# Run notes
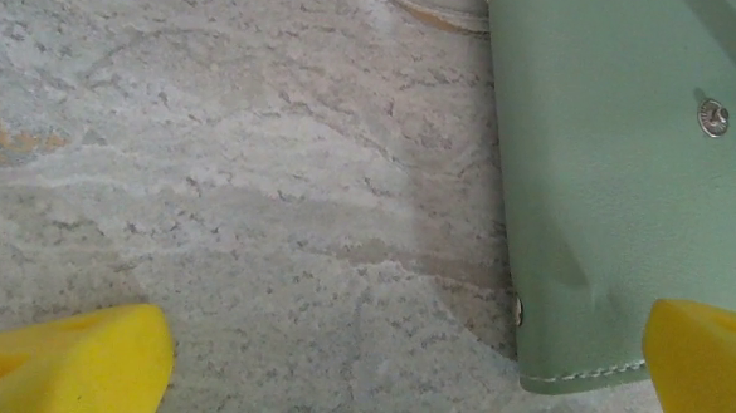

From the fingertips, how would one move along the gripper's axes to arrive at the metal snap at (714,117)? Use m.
0.071 metres to the right / 0.029 metres up / 0.035 metres forward
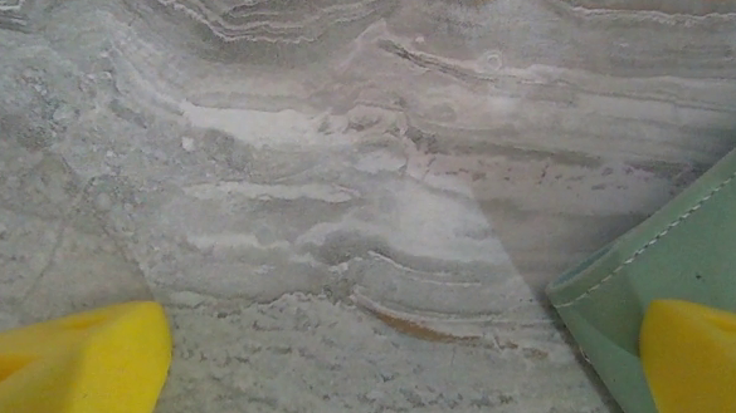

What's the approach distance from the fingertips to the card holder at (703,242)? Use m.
0.011 metres
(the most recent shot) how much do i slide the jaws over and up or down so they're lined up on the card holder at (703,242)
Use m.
0.060 metres to the right / 0.012 metres up
